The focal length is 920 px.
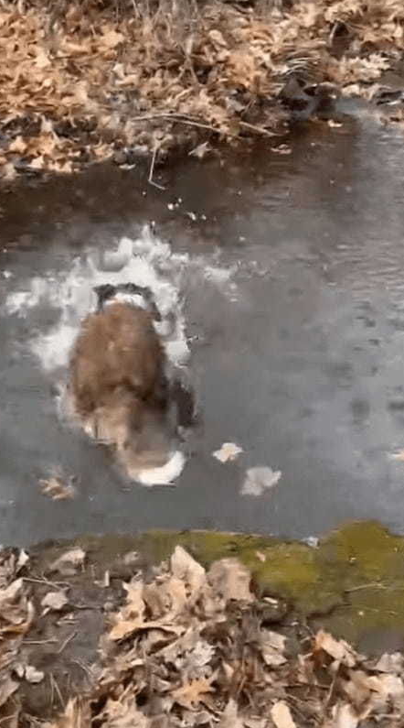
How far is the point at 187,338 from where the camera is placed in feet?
20.0

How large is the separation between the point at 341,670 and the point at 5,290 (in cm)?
352

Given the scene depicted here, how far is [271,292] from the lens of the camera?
6432mm

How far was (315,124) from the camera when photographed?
26.4ft

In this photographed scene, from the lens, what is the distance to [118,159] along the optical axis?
7583 millimetres

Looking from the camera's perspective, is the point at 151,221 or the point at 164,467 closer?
the point at 164,467

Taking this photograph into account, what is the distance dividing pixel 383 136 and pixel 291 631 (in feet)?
15.8

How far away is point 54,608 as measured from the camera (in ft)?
15.3

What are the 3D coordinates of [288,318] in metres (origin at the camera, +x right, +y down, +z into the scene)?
(0.59, -0.31, 6.24)

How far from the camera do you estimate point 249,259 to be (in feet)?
22.0

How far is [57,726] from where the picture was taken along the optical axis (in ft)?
13.6

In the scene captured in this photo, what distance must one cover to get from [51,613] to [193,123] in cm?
468

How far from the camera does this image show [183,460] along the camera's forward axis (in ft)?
17.8

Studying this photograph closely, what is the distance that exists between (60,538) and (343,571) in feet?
5.02

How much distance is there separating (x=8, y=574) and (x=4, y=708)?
2.53 feet

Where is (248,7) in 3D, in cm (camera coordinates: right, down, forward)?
(46, -353, 908)

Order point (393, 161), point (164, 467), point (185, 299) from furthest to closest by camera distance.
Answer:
1. point (393, 161)
2. point (185, 299)
3. point (164, 467)

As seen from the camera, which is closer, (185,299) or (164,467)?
(164,467)

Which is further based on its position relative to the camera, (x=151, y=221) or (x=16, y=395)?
(x=151, y=221)

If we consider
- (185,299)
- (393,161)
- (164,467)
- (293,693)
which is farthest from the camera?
(393,161)

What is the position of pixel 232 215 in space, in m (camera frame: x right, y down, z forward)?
(0.24, -1.15, 7.10)

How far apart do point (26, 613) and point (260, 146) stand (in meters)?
4.63

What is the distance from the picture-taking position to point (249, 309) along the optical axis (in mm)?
6310
